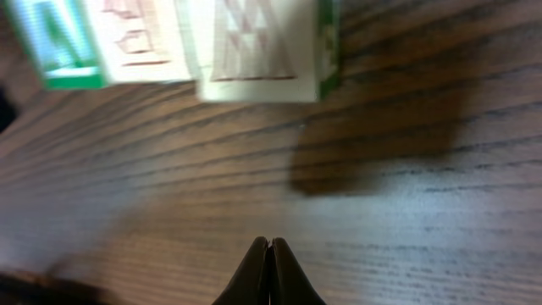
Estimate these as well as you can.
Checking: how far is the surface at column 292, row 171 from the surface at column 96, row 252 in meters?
0.178 meters
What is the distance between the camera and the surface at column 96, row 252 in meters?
0.200 meters
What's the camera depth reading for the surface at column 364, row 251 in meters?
0.110 meters
